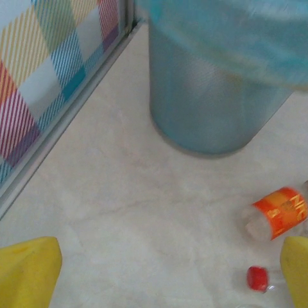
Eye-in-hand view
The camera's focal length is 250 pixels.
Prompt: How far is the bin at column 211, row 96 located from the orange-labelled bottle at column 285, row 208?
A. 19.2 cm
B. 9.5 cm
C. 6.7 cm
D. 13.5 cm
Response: A

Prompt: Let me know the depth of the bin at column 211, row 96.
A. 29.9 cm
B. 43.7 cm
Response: A

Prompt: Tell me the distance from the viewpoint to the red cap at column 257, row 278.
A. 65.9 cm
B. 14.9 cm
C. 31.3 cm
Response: C

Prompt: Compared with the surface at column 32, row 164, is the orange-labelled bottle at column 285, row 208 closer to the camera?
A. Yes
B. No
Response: A

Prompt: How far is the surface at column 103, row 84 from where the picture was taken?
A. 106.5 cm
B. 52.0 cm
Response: B

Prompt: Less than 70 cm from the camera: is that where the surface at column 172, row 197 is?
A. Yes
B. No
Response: A

